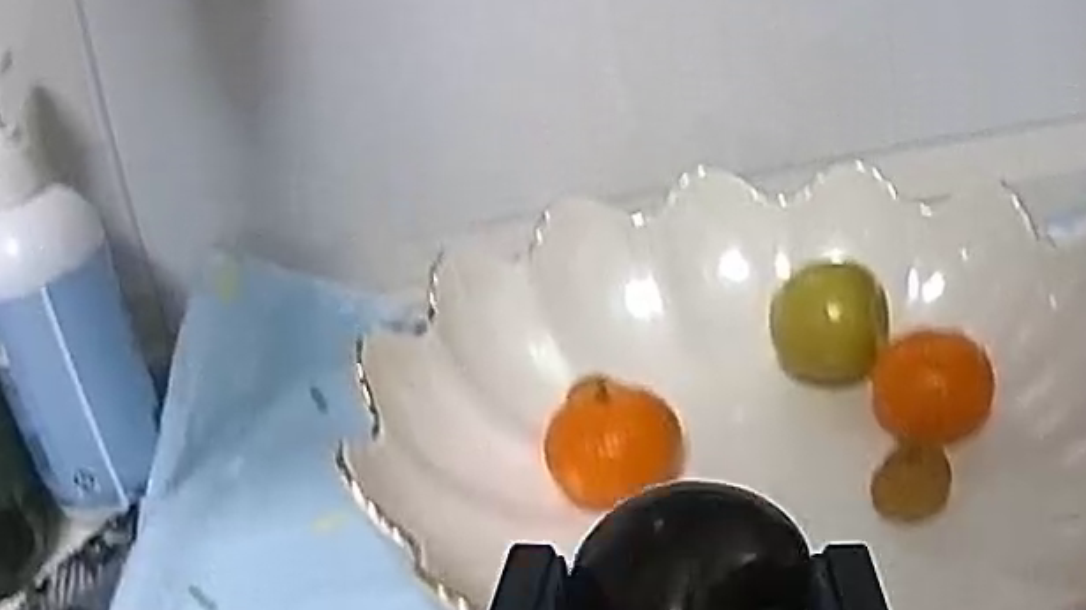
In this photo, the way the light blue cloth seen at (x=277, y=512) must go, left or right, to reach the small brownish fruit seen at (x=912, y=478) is right.
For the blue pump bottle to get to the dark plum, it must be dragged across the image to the right.
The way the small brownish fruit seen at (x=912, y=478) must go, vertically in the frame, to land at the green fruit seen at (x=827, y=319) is up.
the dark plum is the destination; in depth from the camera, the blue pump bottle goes closer
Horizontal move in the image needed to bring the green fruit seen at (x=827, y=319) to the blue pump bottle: left.
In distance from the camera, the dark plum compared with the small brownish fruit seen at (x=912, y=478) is closer.
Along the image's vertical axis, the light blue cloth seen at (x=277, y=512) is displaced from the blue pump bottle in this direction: down.
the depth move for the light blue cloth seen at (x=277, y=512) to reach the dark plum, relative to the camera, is closer
